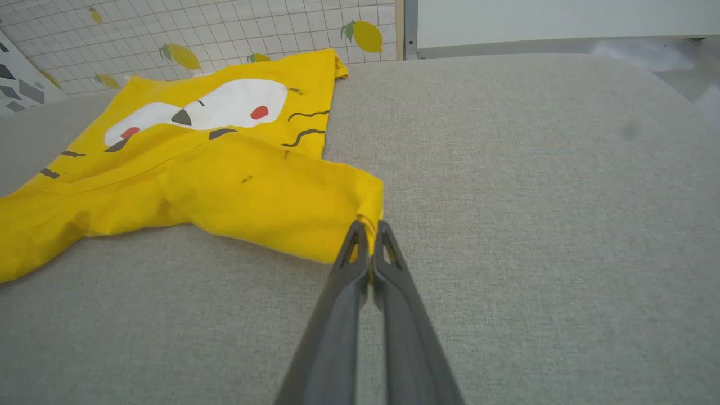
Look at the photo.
1. please estimate depth for pixel <186, 66>
Report lengths in centimeters.
87.6
2. What's the camera depth reading for pixel <442, 253>, in centimeters?
17.7
3. Checking: how far is pixel <160, 331> from my camera right now, in centimeters?
17.0
4. Give me the depth of pixel <189, 106>. Report lengths in centimeters.
30.3
